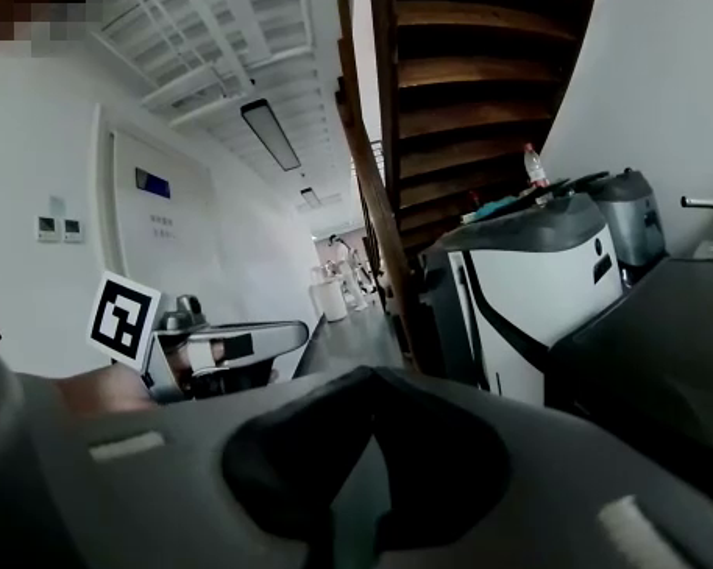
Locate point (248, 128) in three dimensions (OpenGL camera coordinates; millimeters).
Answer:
(-1098, 1503, -1913)

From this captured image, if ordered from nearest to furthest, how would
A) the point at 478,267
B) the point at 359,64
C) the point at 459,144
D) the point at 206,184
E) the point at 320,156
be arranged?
the point at 478,267, the point at 359,64, the point at 459,144, the point at 206,184, the point at 320,156

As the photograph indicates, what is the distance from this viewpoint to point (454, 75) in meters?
0.826

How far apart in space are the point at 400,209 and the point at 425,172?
1.131 ft

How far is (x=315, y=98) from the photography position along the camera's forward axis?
5.877 ft

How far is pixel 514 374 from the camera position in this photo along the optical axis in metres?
0.646

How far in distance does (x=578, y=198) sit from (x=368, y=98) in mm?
1454

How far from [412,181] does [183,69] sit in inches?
65.39

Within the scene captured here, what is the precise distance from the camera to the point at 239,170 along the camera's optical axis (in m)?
2.330

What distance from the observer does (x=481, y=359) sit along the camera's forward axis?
2.540 feet

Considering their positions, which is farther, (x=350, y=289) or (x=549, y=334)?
(x=350, y=289)

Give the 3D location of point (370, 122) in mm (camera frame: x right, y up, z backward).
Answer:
(96, 1257, -1561)

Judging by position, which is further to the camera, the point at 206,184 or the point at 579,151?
the point at 206,184

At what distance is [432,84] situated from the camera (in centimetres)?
85.3

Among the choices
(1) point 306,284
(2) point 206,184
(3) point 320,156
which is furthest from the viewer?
(1) point 306,284

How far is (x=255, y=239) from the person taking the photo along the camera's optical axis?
7.888 feet

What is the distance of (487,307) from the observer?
0.684 m

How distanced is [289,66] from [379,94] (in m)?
0.985

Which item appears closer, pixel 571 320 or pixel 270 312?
pixel 571 320

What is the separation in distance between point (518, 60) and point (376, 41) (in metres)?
0.887

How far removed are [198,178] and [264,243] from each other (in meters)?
1.184

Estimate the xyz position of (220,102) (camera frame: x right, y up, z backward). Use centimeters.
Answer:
(-94.2, 118.2, -117.7)

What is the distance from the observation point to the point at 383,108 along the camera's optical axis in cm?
100.8
